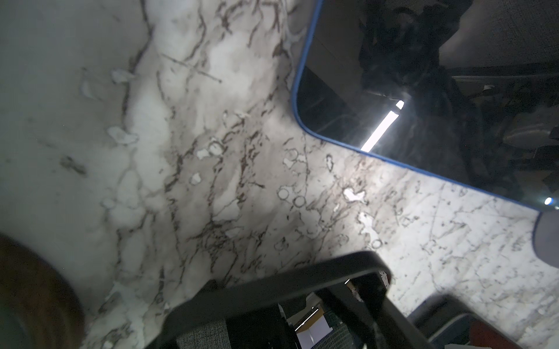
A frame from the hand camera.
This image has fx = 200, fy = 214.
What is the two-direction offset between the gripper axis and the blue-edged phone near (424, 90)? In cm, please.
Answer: right: 4.6 cm; up: 8.3 cm
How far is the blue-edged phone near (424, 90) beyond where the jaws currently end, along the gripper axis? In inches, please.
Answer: 0.3 in
